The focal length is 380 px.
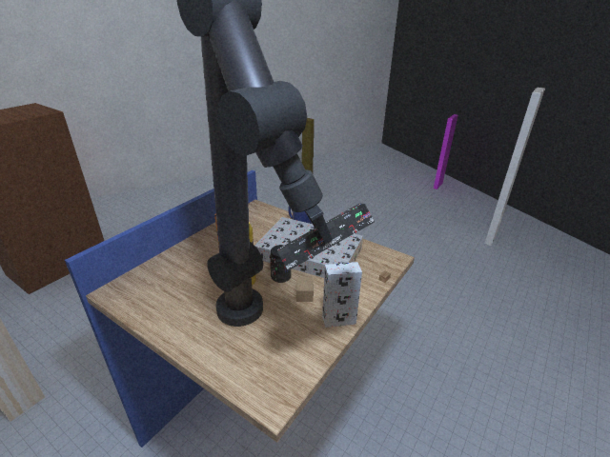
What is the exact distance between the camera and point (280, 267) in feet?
3.722

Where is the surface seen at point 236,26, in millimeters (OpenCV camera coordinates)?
(-108, -322, 607)

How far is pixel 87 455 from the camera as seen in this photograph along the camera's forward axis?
1508mm

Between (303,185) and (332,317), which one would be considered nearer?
(303,185)

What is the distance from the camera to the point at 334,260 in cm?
118.5

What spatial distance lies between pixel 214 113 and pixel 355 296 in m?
0.553

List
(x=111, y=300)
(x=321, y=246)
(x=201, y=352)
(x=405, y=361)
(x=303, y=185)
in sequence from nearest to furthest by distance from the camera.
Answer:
(x=303, y=185)
(x=321, y=246)
(x=201, y=352)
(x=111, y=300)
(x=405, y=361)

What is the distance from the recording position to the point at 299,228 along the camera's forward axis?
1338 mm

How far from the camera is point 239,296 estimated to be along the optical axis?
0.996 metres

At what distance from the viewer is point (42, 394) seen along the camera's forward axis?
170.0 centimetres

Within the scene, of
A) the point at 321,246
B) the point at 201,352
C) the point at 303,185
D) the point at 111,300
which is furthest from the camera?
the point at 111,300

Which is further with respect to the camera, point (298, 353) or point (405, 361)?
point (405, 361)

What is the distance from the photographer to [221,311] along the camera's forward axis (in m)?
1.017

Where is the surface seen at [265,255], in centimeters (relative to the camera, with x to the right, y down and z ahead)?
(-13.0, 8.9, 125.0)

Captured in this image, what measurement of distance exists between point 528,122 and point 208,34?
2278mm

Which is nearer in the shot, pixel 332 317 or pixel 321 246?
pixel 321 246

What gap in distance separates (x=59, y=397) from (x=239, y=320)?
1287 millimetres

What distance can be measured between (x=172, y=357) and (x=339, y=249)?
58.3cm

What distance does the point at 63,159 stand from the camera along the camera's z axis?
220.7cm

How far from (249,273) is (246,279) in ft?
0.058

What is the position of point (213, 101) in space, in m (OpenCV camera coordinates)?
(-0.171, -0.239, 0.717)

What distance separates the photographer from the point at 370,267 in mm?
1246

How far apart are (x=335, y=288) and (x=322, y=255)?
26.4 centimetres
